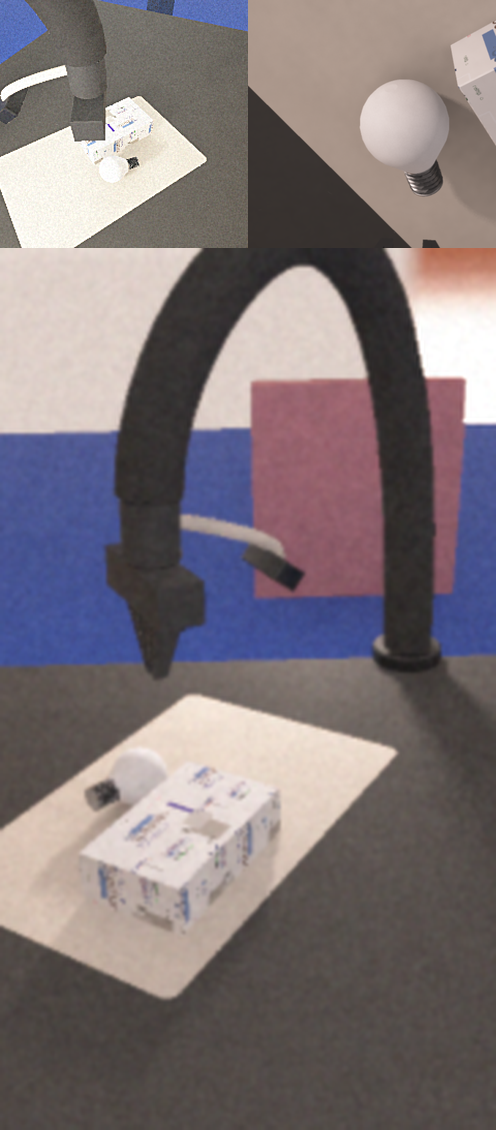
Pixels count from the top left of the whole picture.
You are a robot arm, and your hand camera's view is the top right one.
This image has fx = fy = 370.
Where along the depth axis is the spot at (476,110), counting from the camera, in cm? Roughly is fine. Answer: 20 centimetres
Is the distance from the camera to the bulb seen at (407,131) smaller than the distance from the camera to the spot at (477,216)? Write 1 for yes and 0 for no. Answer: 1
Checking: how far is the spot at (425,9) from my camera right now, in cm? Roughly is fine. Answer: 22 centimetres
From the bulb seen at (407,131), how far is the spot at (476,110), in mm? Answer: 41 millimetres
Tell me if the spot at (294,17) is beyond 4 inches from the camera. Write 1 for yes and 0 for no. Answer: 1
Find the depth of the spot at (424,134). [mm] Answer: 213 millimetres
